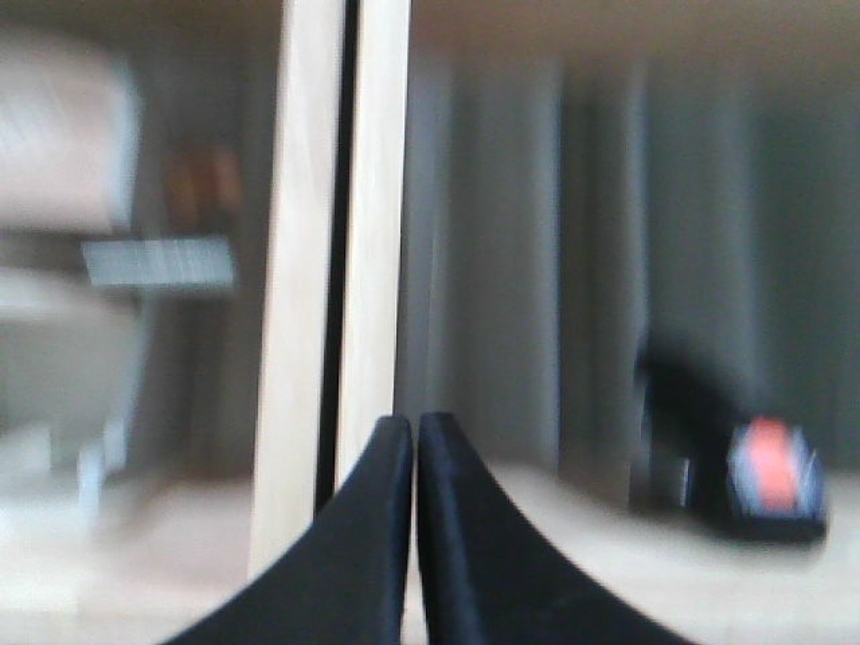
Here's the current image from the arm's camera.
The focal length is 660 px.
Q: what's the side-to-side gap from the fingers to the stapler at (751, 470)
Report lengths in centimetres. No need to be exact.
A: Maybe 15 cm right.
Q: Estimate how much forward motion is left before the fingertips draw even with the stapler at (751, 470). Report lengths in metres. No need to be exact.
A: The stapler at (751, 470) is 0.13 m ahead.
